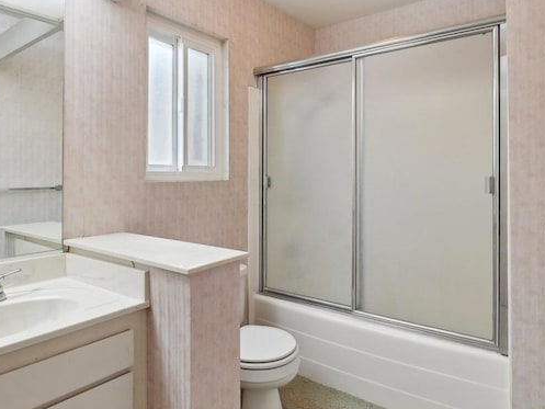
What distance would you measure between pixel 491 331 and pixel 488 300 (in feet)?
0.46

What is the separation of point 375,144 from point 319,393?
1.45m

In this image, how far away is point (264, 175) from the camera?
2.56 metres

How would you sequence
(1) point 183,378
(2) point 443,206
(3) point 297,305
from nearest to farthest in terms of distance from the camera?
1. (1) point 183,378
2. (2) point 443,206
3. (3) point 297,305

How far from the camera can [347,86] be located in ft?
7.13

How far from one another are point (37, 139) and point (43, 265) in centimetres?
52

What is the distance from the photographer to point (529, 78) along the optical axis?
1363mm

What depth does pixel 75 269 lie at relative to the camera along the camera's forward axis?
5.15ft

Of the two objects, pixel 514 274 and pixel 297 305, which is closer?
pixel 514 274

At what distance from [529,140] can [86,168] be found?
1.87 meters

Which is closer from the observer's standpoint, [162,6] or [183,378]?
[183,378]

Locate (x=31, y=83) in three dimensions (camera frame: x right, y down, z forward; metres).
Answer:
(-0.99, -0.50, 1.51)

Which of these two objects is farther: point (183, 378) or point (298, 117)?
point (298, 117)

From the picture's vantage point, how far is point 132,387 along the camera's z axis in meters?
1.30

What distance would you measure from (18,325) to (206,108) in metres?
1.49

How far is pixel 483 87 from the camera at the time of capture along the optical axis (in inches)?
66.7

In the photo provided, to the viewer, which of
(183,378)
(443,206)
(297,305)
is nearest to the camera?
(183,378)

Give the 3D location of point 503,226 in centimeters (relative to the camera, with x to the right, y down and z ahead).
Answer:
(107, 10, 164)

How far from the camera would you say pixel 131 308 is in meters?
1.27

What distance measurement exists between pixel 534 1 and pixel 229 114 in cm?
164

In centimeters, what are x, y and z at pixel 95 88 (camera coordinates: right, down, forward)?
(-81, -54, 169)

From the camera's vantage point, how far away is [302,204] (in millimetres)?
2409

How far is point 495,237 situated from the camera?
167 centimetres
